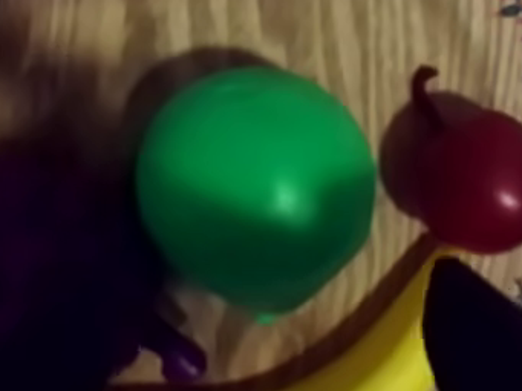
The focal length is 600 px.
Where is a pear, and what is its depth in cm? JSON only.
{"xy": [253, 190], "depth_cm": 14.7}
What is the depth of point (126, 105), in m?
0.195
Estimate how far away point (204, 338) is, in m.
0.217
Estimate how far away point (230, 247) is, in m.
0.152
